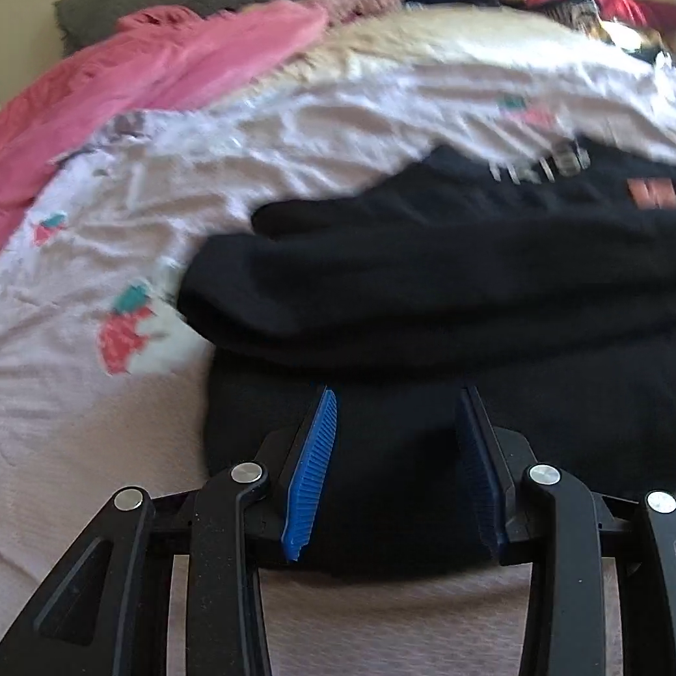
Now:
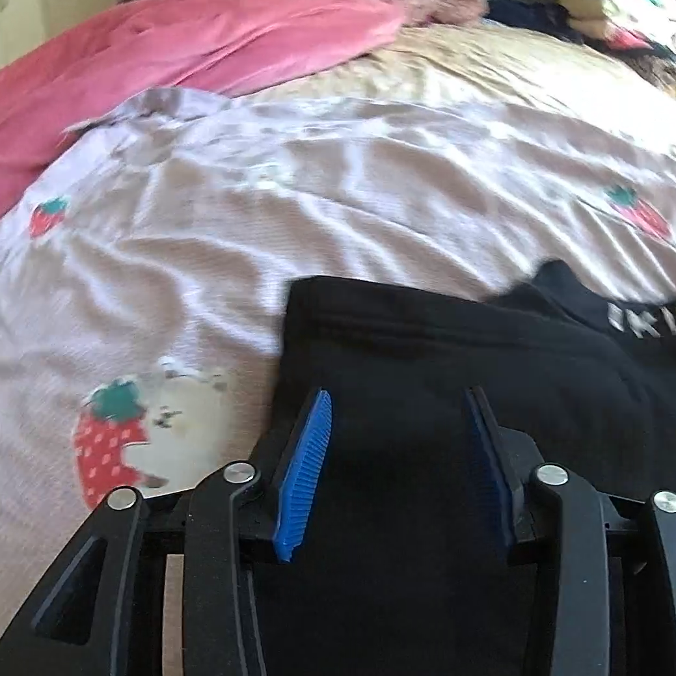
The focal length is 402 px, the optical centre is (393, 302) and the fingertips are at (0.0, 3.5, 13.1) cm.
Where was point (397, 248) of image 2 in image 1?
[327, 167]
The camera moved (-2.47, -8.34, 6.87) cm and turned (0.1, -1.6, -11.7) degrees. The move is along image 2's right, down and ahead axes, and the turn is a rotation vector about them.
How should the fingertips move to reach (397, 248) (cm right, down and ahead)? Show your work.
Match in image 1: (327, 167)
Lens distortion: too large to triangulate
Depth by eye ≈ 23.8 cm
Right of the camera = (x - centre x) · depth / focal length = (397 - 393) · 23.8 / 402 = 0.2 cm
Down from the camera = (y - centre y) · depth / focal length = (248 - 302) · 23.8 / 402 = -3.2 cm
From the fingertips = (right, down, depth) - fingertips = (0.2, -3.2, 23.8) - (0.0, 3.5, 13.1) = (0.2, -6.7, 10.7) cm
Would closing now pinch that exact spot? no
